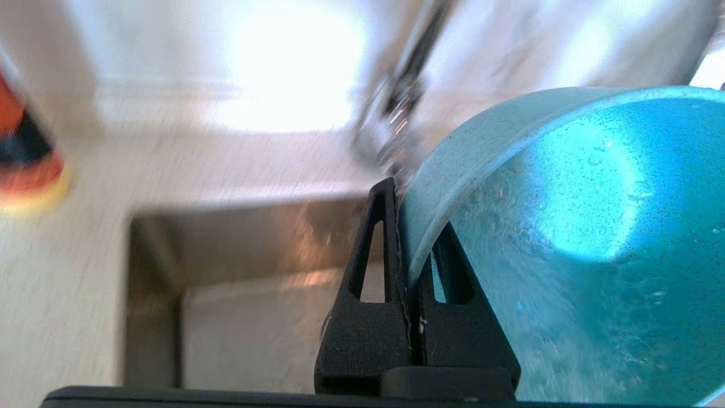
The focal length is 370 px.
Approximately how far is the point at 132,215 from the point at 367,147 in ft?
0.826

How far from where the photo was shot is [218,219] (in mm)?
380

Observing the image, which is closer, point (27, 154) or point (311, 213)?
point (27, 154)

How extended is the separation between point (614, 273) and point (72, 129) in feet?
1.488

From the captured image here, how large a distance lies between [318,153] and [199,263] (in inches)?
7.69

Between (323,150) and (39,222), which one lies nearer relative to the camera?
(39,222)

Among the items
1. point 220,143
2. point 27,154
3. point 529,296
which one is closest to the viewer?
point 529,296

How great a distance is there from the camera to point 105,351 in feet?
0.857

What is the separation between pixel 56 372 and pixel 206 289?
0.826ft

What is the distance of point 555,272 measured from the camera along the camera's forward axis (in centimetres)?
16.9

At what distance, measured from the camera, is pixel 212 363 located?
0.466 m

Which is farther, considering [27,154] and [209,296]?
[209,296]

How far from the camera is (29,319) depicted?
0.853ft

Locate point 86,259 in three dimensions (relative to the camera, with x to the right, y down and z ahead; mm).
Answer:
(-221, 40, 291)

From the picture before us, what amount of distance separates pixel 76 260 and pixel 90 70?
0.198 meters

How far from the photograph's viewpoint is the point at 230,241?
0.420 m

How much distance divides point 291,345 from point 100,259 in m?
0.276

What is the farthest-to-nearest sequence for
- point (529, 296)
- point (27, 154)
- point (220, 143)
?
point (220, 143)
point (27, 154)
point (529, 296)

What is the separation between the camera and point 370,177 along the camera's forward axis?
42.0cm

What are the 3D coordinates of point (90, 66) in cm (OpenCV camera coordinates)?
(-26.9, -14.1, 36.0)

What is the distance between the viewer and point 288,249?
467 millimetres

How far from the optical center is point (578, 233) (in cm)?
16.5

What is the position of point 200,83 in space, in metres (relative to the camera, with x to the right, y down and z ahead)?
(-0.177, -0.137, 0.399)
